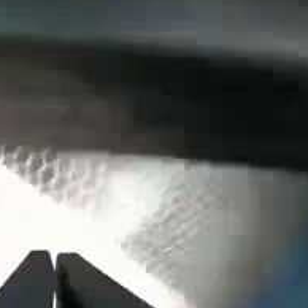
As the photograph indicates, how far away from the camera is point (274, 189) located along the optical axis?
0.635ft

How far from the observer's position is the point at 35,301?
76 mm

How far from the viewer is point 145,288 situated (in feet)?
0.554

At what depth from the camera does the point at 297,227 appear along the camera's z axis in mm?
196

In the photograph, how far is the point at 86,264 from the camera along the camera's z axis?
3.81 inches
